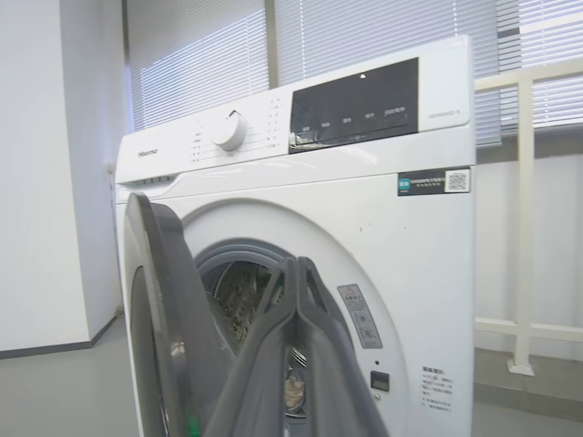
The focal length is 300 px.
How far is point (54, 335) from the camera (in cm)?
131.2
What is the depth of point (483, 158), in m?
0.943
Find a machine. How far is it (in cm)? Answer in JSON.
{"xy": [317, 172], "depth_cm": 31.3}
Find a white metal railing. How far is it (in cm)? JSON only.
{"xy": [546, 329], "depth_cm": 86.5}
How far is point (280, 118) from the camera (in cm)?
32.9
